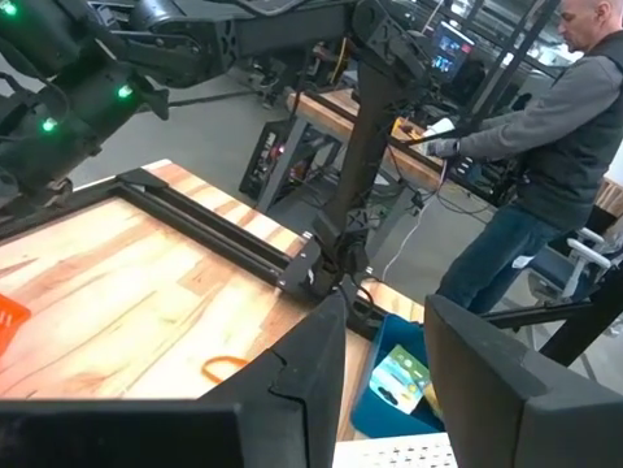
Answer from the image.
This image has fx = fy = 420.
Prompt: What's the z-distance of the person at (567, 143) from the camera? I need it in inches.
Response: 50.5

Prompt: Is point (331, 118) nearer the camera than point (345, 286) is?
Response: No.

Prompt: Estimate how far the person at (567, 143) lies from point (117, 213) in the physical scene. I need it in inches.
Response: 51.3

